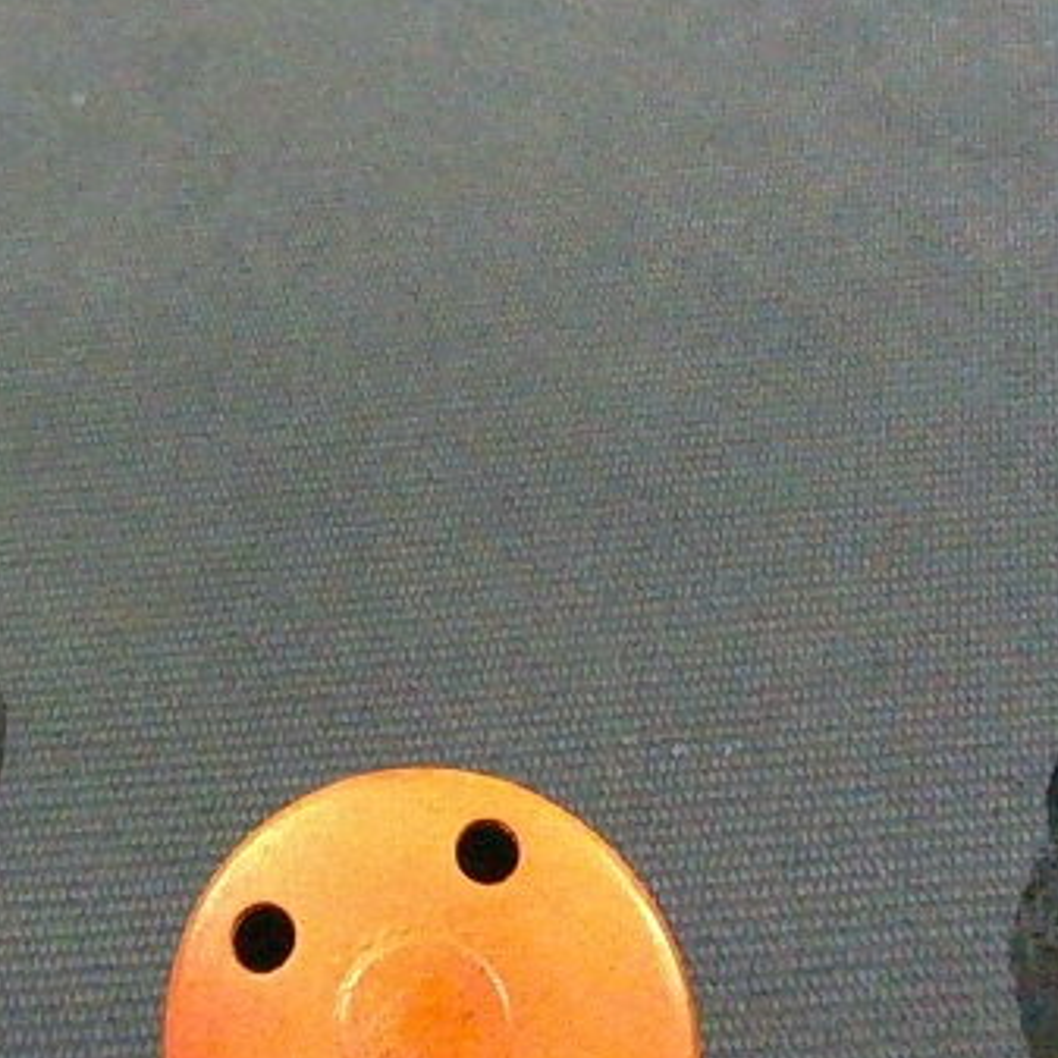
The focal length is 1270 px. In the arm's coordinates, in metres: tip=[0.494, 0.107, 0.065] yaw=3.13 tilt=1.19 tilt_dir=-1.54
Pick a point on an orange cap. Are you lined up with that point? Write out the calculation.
Orange cap: pixel (428, 987)
Going straight down, the gripper lands at: (473, 819)
Error right in the image ≈ -0.005 m
Error up in the image ≈ -0.014 m
Image right, in the arm's axes = (cos(yaw), sin(yaw)) = (cos(3.13), sin(3.13)) = (-1.000, 0.012)
Image up, in the arm's axes = (-sin(yaw), cos(yaw)) = (-0.012, -1.000)
Move = error right * image right + error up * image up = -0.005 * (-1.000, 0.012) + (-0.014) * (-0.012, -1.000) = (0.005, 0.014) m
Goal = tip + move = (0.494, 0.107) + (0.005, 0.014) = (0.499, 0.121) m
Length of the move = sqrt(0.005^2 + 0.014^2) = 0.015 m
Lined up (within 0.02 m)? 0.015 < 0.02, so yes
